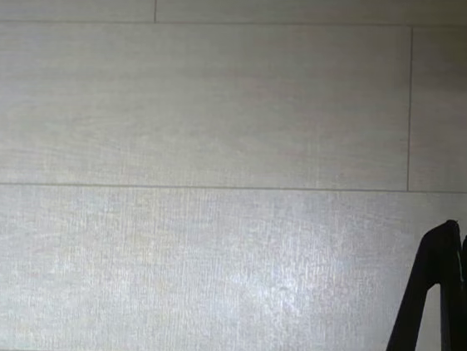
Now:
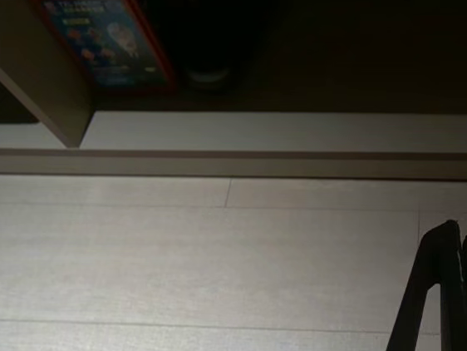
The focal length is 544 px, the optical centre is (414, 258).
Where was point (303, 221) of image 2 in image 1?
[260, 42]
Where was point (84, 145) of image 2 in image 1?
out of view
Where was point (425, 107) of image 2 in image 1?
out of view
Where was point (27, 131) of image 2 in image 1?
out of view
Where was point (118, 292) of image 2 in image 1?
[39, 143]
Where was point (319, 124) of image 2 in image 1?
out of view
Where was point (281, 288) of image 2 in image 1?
[241, 135]
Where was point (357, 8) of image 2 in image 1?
out of view
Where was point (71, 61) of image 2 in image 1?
out of view
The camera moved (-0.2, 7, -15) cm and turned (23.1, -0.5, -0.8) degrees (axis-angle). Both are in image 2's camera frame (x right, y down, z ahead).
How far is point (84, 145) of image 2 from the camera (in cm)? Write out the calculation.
Match in image 1: out of view, so can't triangulate
Estimated depth ≈ 81.5 cm
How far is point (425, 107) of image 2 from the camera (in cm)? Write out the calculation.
Match in image 1: out of view, so can't triangulate
Estimated depth ≈ 82.2 cm
